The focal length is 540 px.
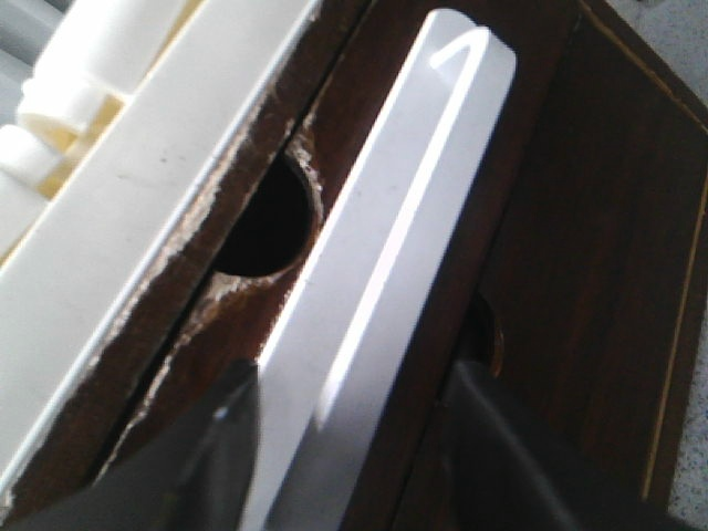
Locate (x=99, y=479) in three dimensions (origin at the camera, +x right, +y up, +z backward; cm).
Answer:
(-3.2, -3.0, -7.0)

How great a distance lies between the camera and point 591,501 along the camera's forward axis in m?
0.068

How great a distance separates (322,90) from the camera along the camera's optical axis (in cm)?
16.8

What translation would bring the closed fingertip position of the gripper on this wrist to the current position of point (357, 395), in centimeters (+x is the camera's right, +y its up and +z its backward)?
(0.1, 0.1, 0.1)

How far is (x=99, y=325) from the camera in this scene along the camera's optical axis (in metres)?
0.138

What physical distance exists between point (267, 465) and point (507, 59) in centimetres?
11.4

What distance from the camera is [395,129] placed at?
0.143m

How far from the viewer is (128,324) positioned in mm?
136

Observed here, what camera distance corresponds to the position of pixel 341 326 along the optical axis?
124 mm

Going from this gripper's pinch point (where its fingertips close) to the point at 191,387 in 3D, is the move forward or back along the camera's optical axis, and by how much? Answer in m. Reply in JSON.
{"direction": "forward", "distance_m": 0.023}

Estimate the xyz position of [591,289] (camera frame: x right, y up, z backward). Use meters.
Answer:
(0.091, -0.018, -0.212)

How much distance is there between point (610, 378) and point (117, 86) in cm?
19.8

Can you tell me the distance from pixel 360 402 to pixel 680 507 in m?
0.174

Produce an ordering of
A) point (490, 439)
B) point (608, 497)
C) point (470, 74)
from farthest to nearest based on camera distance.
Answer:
point (470, 74) > point (490, 439) > point (608, 497)

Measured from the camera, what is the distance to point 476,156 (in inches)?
5.38

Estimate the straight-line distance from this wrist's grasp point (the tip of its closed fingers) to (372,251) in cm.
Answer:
3.7

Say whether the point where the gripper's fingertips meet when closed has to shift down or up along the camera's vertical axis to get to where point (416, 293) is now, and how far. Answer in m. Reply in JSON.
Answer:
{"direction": "up", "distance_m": 0.022}

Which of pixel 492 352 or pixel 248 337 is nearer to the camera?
pixel 248 337

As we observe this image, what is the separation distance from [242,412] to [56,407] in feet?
0.186

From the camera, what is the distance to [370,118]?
173 millimetres

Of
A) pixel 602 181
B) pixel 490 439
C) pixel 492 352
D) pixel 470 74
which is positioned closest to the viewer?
pixel 490 439

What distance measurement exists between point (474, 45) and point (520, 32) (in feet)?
0.227

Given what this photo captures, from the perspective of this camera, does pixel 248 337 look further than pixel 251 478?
Yes

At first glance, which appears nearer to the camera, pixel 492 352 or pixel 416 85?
pixel 416 85

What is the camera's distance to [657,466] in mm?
215

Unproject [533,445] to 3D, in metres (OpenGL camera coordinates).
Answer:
(0.027, -0.030, -0.082)

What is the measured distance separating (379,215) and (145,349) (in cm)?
6.8
